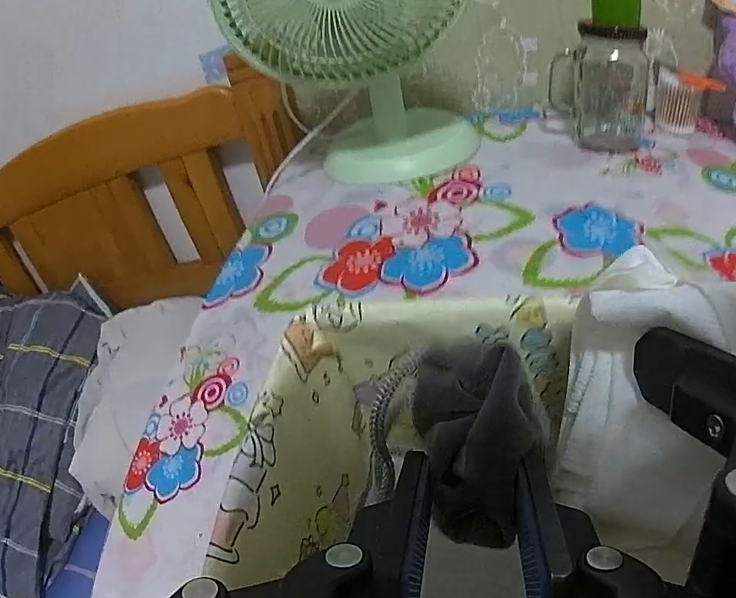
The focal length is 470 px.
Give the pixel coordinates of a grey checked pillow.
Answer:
(1, 415)

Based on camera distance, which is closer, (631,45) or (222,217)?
(631,45)

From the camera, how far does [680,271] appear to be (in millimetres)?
291

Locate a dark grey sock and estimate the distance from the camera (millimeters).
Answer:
(482, 422), 102 millimeters

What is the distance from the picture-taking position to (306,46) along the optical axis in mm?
348

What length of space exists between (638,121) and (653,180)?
7.7cm

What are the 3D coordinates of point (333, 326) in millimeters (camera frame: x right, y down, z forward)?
(-13, 11, 183)

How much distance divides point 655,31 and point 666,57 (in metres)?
0.039

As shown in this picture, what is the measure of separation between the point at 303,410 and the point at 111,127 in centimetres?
66.5

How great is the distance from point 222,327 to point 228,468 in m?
0.127

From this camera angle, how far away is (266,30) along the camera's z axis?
0.343 m

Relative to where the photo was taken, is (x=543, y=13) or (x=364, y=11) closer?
(x=364, y=11)

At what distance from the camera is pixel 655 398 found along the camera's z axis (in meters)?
0.094

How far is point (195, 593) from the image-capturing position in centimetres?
6.6

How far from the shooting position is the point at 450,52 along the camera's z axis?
53.7 cm

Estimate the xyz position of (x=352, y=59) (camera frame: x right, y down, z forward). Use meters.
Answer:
(-0.021, -0.200, 0.362)

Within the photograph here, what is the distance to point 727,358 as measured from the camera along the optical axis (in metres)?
0.074

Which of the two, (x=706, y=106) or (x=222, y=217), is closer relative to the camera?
(x=706, y=106)

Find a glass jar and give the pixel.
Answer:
[609, 91]

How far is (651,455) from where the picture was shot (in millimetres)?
96
